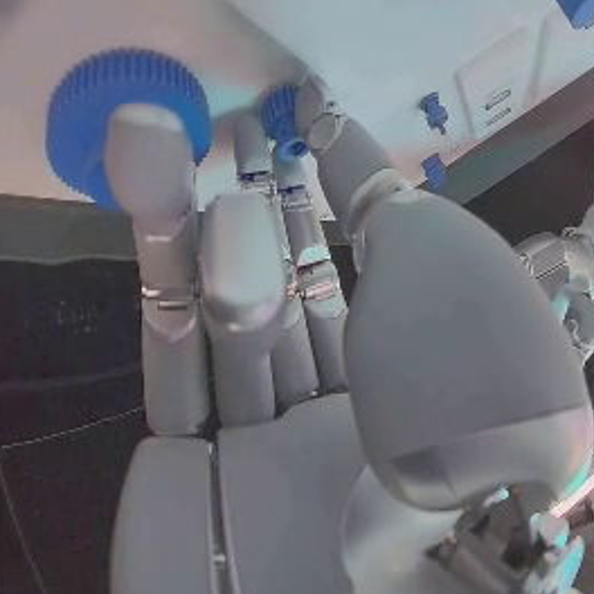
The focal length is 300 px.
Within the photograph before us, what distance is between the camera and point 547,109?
244 mm

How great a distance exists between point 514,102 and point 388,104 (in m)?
0.136

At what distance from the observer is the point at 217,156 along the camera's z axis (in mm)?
140

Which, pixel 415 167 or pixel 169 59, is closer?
pixel 169 59

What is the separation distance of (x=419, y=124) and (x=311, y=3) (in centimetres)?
14.3

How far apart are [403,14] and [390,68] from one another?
3.2 cm

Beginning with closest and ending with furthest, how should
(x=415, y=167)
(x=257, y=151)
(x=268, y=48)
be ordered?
(x=268, y=48), (x=257, y=151), (x=415, y=167)

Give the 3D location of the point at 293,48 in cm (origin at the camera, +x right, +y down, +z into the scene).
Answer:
(-0.4, -6.6, 8.9)

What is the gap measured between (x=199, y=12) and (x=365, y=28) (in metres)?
0.058

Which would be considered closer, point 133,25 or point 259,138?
point 133,25

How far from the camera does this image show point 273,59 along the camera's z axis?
0.097 m

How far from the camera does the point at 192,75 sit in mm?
90

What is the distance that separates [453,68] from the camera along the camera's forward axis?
0.132m

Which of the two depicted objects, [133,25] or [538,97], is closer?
[133,25]

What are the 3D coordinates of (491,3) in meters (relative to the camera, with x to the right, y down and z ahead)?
(0.080, -0.100, 0.084)

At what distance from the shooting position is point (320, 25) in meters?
0.082

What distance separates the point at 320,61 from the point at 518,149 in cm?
44.2

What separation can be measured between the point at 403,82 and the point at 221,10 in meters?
0.101

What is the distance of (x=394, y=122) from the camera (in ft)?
0.554

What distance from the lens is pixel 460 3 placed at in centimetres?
8.2

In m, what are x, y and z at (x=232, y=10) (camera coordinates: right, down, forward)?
(-0.023, -0.066, 0.073)

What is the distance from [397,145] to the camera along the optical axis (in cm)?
20.0

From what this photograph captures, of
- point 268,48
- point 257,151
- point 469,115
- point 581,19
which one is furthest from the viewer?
point 469,115
